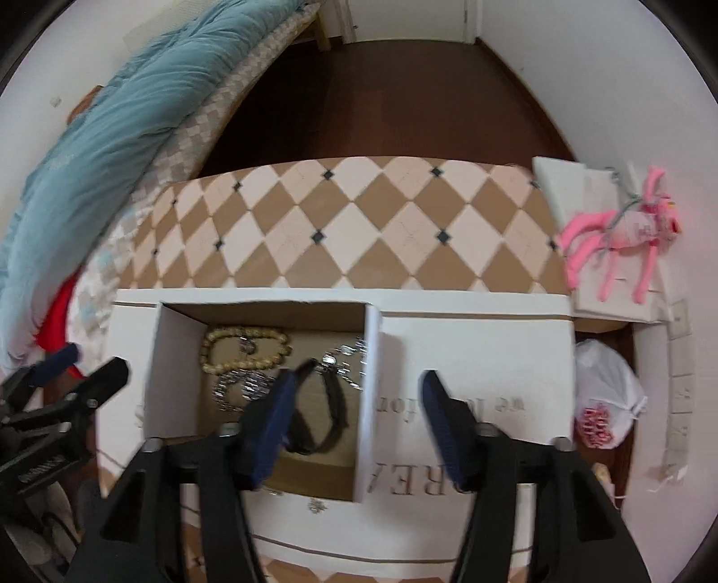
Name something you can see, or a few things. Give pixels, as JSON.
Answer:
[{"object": "bead bracelet", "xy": [242, 350]}, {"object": "thick chain", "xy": [246, 384]}, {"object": "black band", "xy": [332, 413]}, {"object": "pink plush toy", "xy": [628, 224]}]

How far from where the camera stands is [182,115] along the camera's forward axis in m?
0.361

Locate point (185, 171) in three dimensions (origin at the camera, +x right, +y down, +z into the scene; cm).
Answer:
(-32.7, -25.6, 40.9)

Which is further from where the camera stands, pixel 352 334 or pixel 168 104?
pixel 168 104

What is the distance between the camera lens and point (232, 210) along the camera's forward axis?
298mm

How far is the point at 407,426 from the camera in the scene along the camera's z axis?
20.3cm

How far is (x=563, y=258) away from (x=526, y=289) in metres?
0.064

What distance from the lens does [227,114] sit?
0.491 metres

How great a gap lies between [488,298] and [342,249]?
0.464 ft

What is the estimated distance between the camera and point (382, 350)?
0.225 m

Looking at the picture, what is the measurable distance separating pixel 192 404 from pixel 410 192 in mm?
306

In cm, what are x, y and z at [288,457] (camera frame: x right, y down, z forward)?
(-5.8, 13.0, 20.7)

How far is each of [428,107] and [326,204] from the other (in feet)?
3.451

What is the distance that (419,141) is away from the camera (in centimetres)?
87.9

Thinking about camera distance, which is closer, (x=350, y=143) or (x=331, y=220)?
(x=331, y=220)

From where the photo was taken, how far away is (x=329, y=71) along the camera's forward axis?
1160 millimetres

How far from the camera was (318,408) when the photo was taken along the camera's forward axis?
8.48 inches

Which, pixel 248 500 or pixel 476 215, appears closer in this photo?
pixel 248 500
